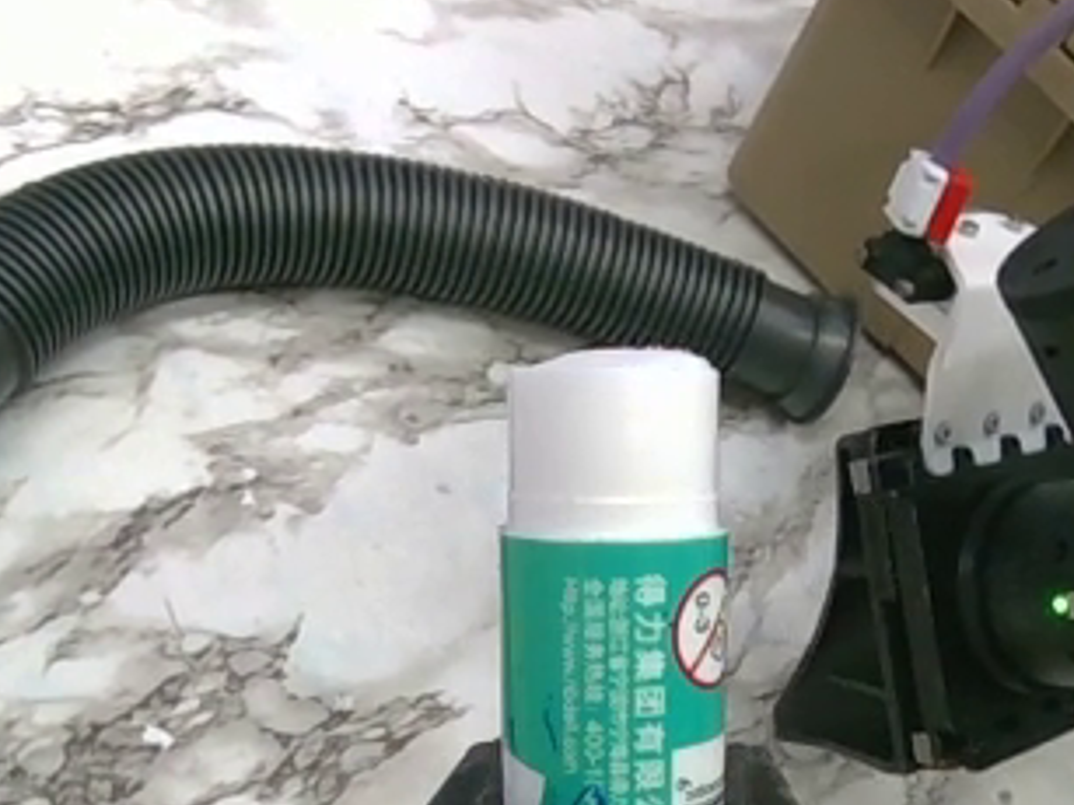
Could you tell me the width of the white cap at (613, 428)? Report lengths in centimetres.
Approx. 1.7 centimetres.

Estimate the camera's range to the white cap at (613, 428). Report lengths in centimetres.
Approx. 10.9 centimetres.

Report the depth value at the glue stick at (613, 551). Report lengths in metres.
Approx. 0.109 metres.

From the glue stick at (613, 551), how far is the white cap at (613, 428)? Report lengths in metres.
Approx. 0.010 metres.

